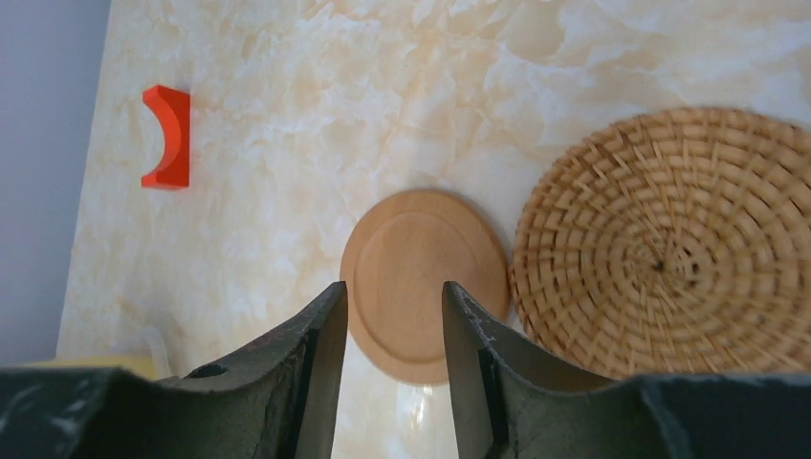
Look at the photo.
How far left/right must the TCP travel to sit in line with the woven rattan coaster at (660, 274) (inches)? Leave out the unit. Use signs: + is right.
3.5
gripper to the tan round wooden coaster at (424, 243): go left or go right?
right
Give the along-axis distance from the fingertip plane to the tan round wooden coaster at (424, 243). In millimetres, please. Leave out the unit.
39
